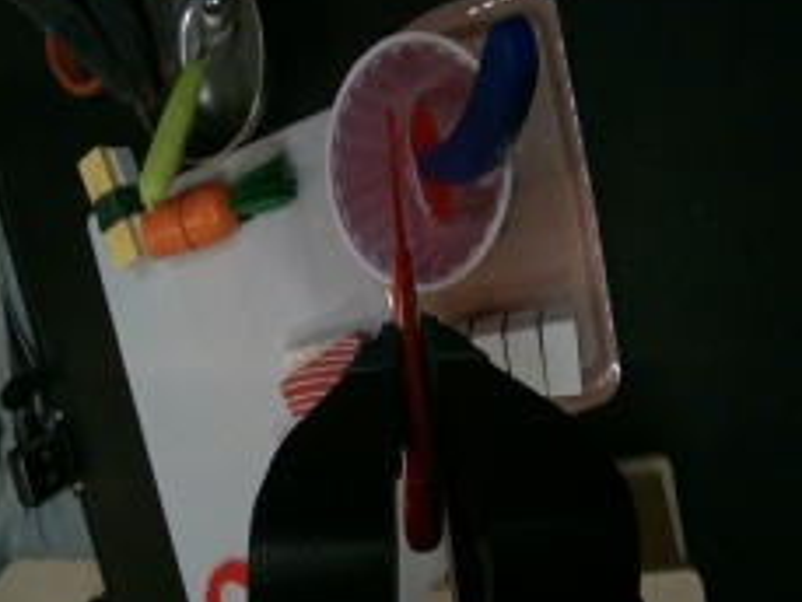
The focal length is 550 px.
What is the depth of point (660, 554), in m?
0.301
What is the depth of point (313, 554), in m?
0.070
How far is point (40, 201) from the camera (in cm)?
52.9
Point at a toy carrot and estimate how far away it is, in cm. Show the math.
Position in the image: (201, 215)
Edge pixels: (144, 239), (291, 182)
Size in the image = √((291 - 144)² + (239 - 182)²) = 158 px
True size ≈ 12.9 cm
Distance from the camera = focal length · true size / size in the image = 550 · 12.9 / 158 = 44.9 cm
